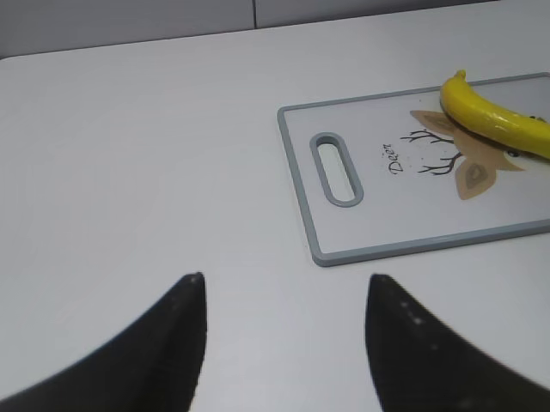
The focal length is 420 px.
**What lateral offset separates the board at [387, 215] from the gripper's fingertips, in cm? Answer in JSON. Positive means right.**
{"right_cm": 10}

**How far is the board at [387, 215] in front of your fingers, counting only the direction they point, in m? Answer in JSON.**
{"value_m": 0.27}

